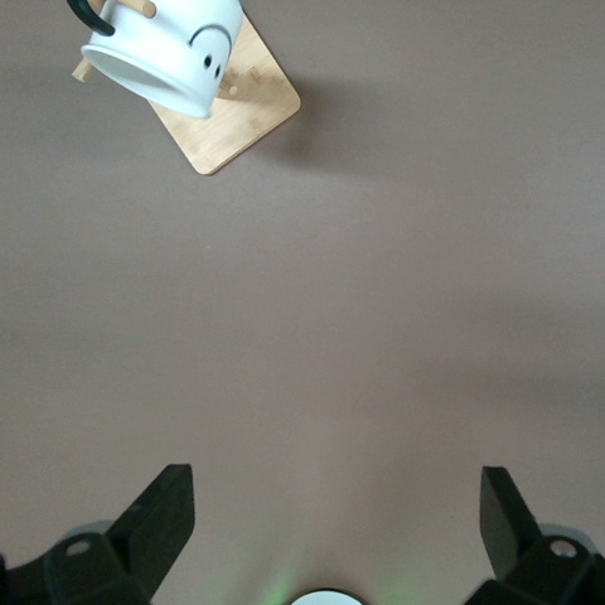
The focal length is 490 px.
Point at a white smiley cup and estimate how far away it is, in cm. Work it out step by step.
Pixel: (169, 57)
Edges: (86, 59), (228, 59)
Apparent size = 228 - 86 = 142 px
Real size ≈ 9.8 cm
Depth = focal length · real size / apparent size = 490 · 9.8 / 142 = 33.8 cm
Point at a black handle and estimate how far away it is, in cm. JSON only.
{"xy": [105, 30], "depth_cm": 31.3}
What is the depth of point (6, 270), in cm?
66.1
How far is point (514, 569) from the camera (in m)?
0.10
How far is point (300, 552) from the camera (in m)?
0.71
